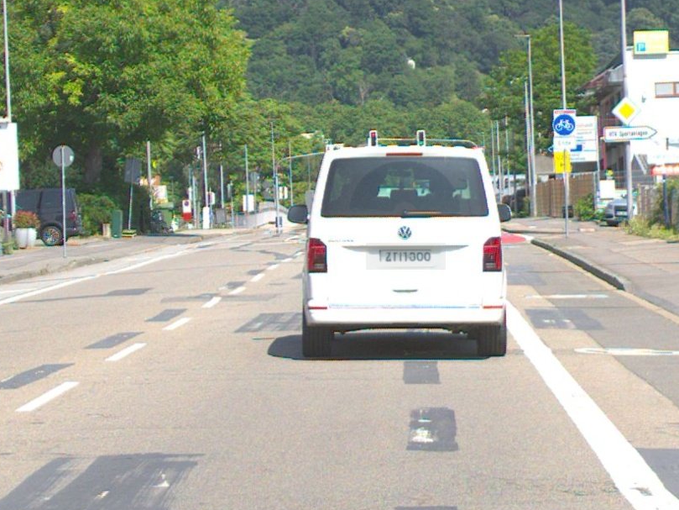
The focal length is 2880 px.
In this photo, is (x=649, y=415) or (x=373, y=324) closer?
(x=649, y=415)

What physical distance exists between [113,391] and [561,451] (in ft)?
22.0

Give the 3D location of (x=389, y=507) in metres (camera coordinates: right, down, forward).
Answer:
(0.25, 1.25, 14.35)

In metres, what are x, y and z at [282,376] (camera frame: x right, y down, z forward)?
(-0.48, 1.03, 24.49)

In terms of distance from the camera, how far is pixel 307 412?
798 inches

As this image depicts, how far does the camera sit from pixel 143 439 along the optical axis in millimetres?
18257

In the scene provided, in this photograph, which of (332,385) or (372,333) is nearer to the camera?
(332,385)

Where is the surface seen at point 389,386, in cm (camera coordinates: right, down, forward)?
(40, 104, 2315)

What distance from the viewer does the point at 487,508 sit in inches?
566

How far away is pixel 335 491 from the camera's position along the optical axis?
14.9 m

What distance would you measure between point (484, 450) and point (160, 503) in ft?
10.4

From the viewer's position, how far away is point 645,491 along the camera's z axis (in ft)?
48.8

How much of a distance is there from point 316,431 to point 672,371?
23.0 feet

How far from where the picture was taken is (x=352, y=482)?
50.5ft

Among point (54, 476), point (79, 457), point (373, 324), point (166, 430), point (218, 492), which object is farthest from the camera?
point (373, 324)

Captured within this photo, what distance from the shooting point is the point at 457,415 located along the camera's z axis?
1976 centimetres

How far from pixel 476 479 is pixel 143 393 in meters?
7.53

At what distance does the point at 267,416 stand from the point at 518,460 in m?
3.62

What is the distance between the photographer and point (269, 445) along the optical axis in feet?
57.9

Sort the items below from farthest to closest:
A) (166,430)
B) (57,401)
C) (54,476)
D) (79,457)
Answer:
(57,401) → (166,430) → (79,457) → (54,476)

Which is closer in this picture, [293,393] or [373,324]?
[293,393]

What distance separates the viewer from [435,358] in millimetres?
26354

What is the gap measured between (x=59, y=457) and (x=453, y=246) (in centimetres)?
876
